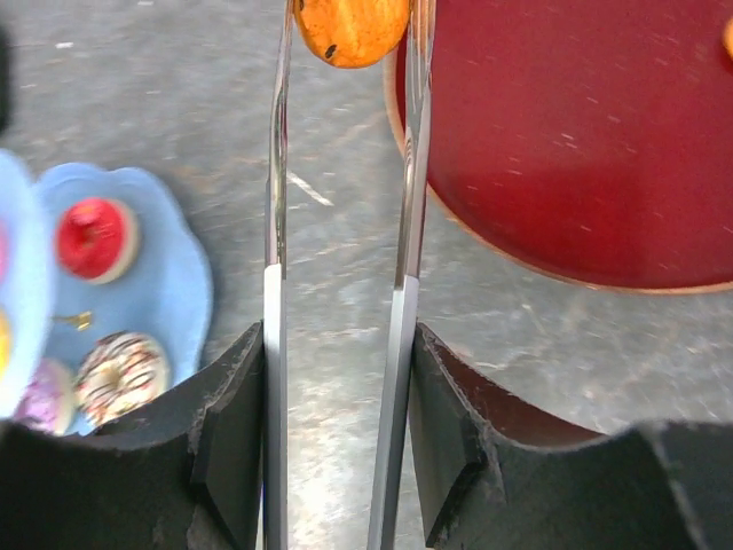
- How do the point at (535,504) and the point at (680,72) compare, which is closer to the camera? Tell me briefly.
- Closer: the point at (535,504)
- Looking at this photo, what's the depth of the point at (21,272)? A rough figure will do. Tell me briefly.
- Maybe 11 in.
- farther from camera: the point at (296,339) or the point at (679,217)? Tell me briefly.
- The more distant is the point at (296,339).
